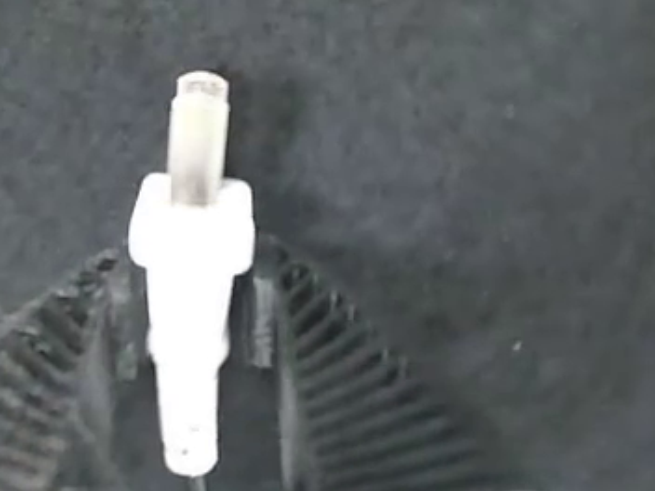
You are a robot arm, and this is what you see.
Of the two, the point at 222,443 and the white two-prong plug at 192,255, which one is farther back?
the point at 222,443
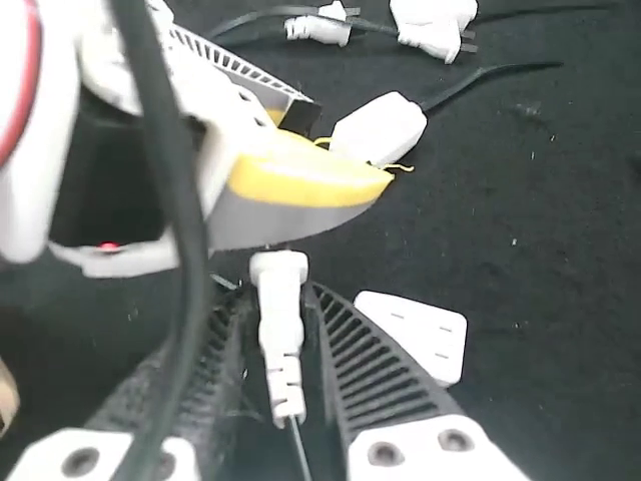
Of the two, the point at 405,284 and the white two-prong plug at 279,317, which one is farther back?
the point at 405,284
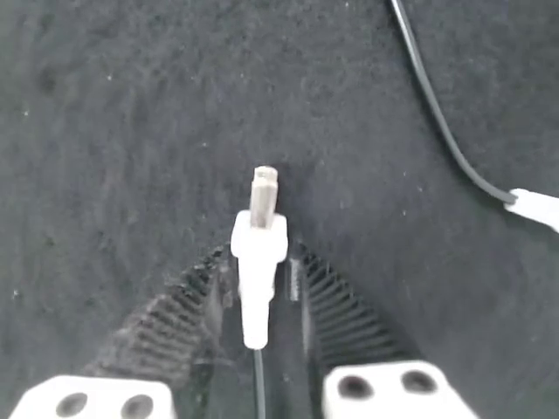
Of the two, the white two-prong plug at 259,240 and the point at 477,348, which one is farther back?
the point at 477,348
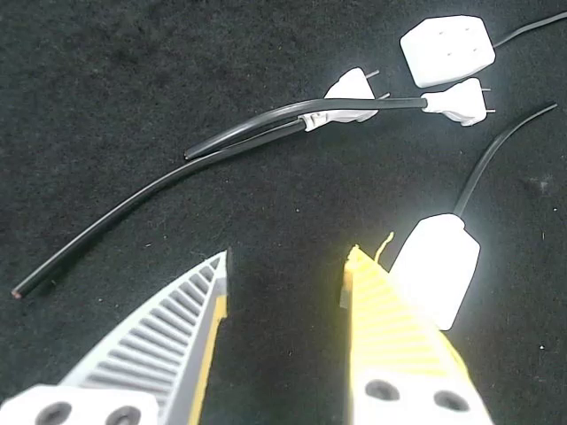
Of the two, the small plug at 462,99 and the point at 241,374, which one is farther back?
the small plug at 462,99
